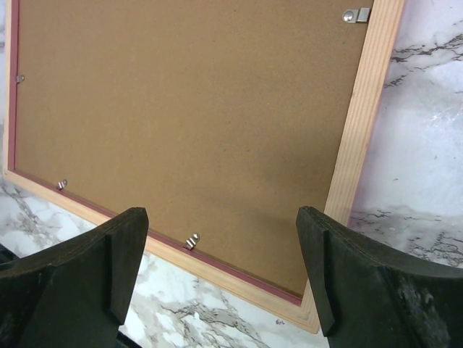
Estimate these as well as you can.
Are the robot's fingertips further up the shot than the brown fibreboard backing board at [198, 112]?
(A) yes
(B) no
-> B
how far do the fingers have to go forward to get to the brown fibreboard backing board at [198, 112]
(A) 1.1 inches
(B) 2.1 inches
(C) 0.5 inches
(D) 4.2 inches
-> D
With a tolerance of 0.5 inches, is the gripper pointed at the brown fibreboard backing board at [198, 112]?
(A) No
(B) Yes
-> A
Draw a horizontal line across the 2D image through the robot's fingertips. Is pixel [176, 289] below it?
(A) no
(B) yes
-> B
